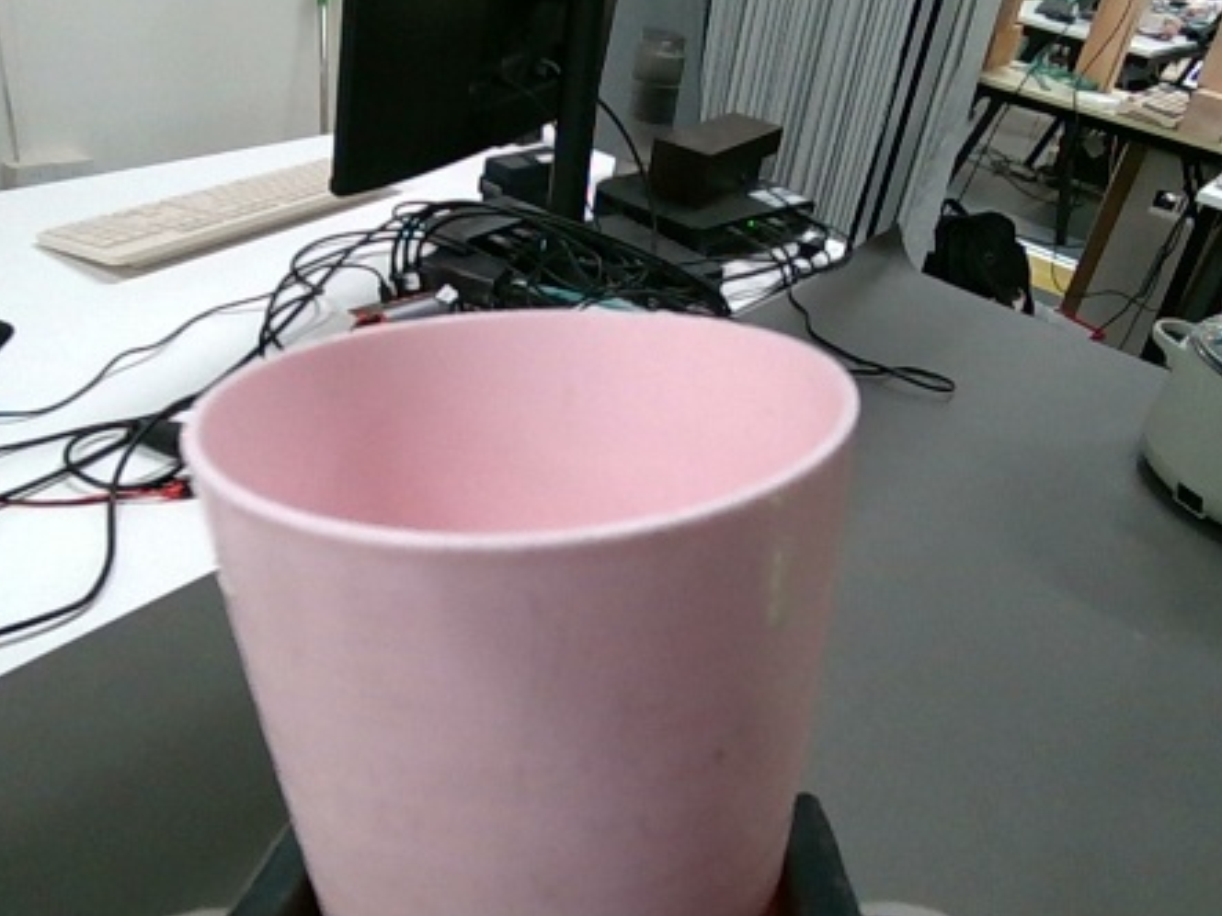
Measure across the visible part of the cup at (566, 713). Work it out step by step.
Actual span: about 5.5 cm
Endpoints: (260, 713), (809, 713)
Span in pixels = 809 - 260 = 549 px
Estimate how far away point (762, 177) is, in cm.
145.9
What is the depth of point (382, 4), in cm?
84.8
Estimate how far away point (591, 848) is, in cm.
10.1
